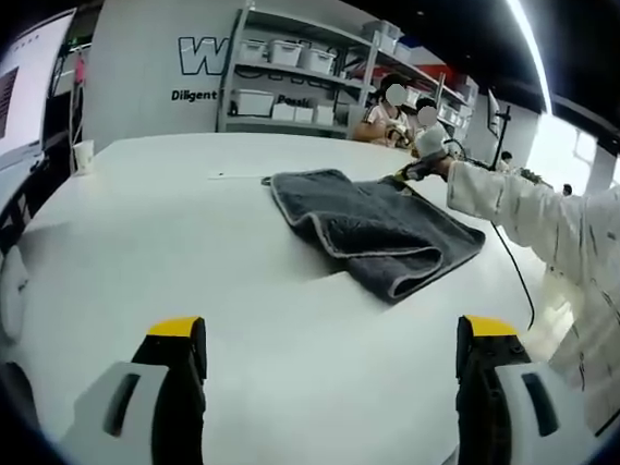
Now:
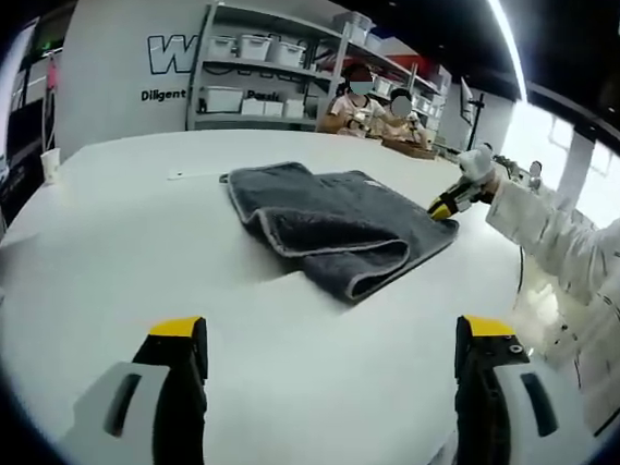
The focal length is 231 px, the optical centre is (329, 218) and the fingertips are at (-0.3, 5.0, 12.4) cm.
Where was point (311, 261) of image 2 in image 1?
[356, 263]
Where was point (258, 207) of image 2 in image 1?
[307, 210]
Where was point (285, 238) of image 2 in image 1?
[335, 240]
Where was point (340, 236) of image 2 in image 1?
[383, 241]
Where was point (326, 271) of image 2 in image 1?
[371, 273]
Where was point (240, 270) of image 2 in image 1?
[288, 268]
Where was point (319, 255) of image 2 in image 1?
[364, 257]
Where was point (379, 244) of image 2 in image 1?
[417, 250]
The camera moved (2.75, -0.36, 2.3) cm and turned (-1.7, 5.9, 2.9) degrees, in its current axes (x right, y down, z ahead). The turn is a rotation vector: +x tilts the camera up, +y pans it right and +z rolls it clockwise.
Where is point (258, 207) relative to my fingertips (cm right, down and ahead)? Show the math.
In image 1: (307, 210)
Lens distortion: too large to triangulate
Estimated depth ≈ 34.0 cm
Right of the camera ≈ -10.8 cm
Down from the camera ≈ -1.6 cm
Offset = (right, down, depth) - fingertips = (-10.8, -1.6, 34.0) - (-0.3, 5.0, 12.4) = (-10.5, -6.6, 21.6) cm
Between the fingers? no
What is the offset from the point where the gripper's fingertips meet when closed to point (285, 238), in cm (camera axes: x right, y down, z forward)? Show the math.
In image 1: (335, 240)
Lens distortion: small
With the camera's turn undone = (335, 240) rotated by (1.7, -5.9, -2.9) degrees = (312, 233)
Shift in x = 312 - 285 = 27 px
Pixels from centre = 312 - 329 = -17 px
Depth = (focal length × move right - pixels from centre × move ahead) / shift = (231 × 2.75 - (-17) × 2.3) / 27 = (635.25 - (-39.1)) / 27 = 674.35 / 27 = 25.0 cm
Right of the camera = (x - centre x) × depth / focal length = (285 - 329) × 25.0 / 231 = -4.8 cm
Down from the camera = (y - centre y) × depth / focal length = (238 - 218) × 25.0 / 231 = 2.2 cm
Offset = (right, down, depth) - fingertips = (-4.8, 2.2, 25.0) - (-0.3, 5.0, 12.4) = (-4.5, -2.8, 12.6) cm
Between the fingers? no
